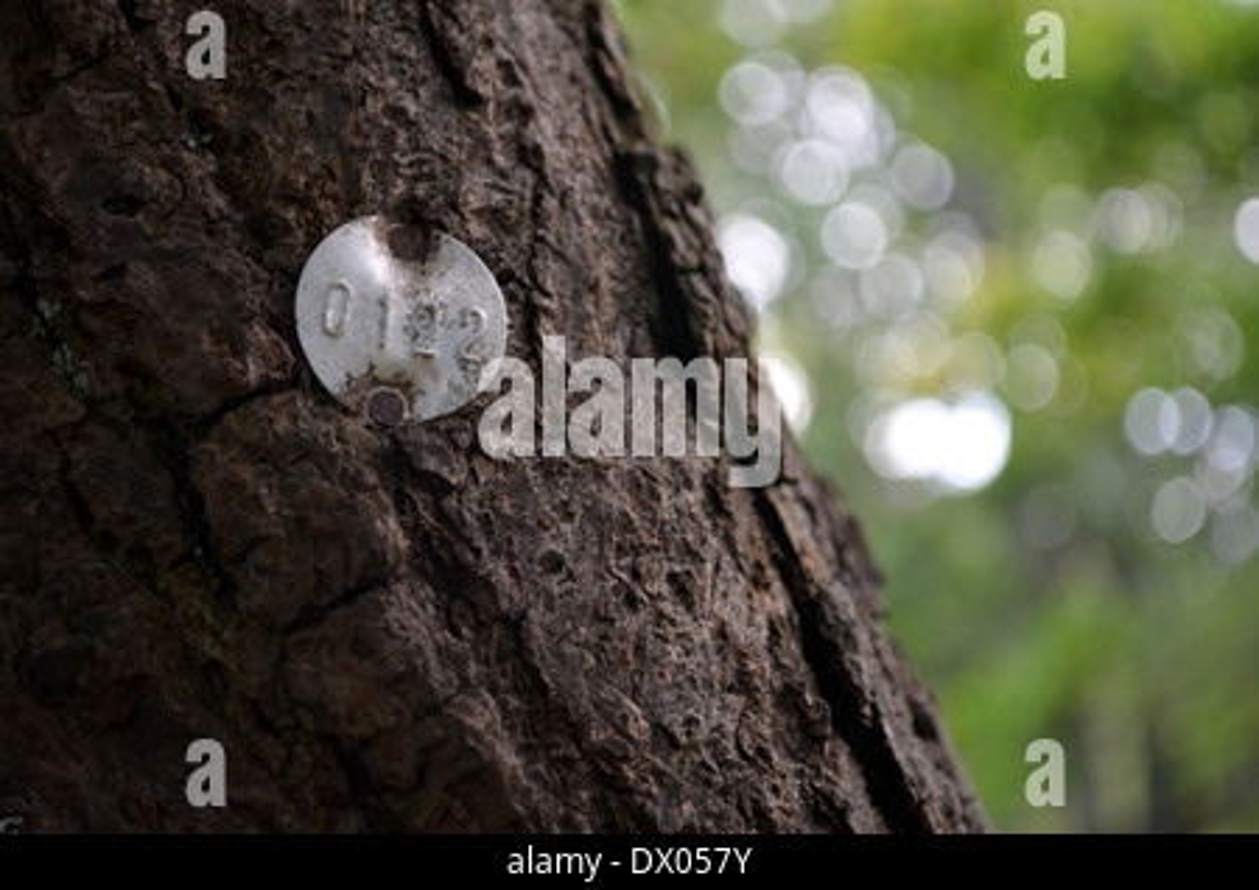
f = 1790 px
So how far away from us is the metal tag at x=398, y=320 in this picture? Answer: The metal tag at x=398, y=320 sits 26.7 centimetres from the camera.
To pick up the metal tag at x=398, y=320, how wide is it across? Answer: The metal tag at x=398, y=320 is roughly 3.1 centimetres across.
